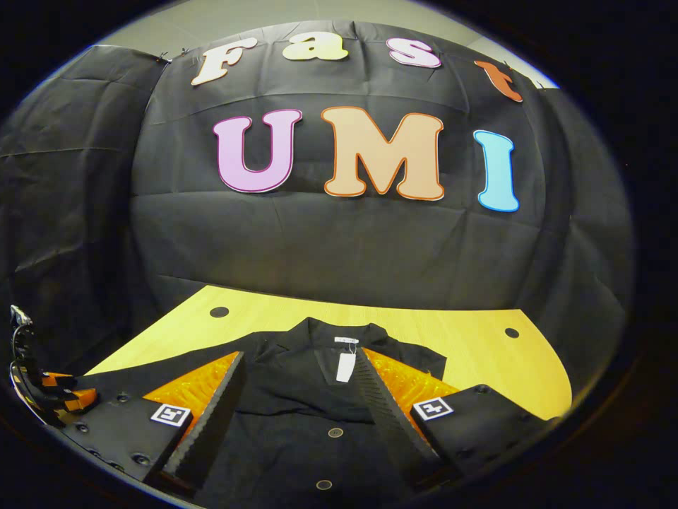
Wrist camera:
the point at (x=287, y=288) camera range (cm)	73.6
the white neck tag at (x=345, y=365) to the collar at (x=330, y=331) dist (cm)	12.4
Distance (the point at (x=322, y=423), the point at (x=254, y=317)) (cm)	38.1
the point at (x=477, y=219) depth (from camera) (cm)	63.4
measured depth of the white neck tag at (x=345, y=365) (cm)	41.1
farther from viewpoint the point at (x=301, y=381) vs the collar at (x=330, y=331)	collar at (x=330, y=331)
